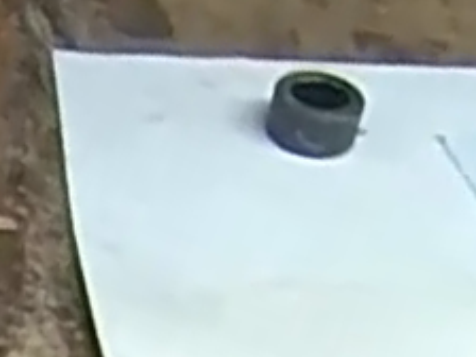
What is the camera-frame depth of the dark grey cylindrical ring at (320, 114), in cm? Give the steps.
Edge pixels: (266, 114), (362, 114)
True span across the line of sight ≈ 4.1 cm
Span in pixels = 362 − 266 = 96 px
Focal length ≈ 1270 px
Distance = focal length × true span ÷ span in pixels = 1270 × 4.1 ÷ 96 = 54.2 cm
